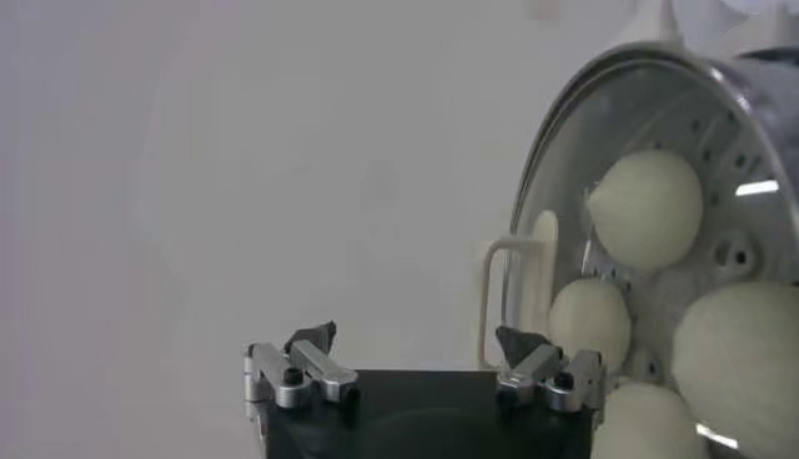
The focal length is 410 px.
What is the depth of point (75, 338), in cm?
55.3
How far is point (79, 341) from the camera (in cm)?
55.3
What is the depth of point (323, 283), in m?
0.556
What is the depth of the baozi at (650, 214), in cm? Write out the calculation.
True size: about 7.7 cm
Edge pixels: (628, 155), (669, 265)
Size in the image = sqrt((669 - 628)^2 + (265 - 155)^2) = 117 px
Distance = focal length * true size / size in the image = 410 * 7.7 / 117 = 27.0 cm
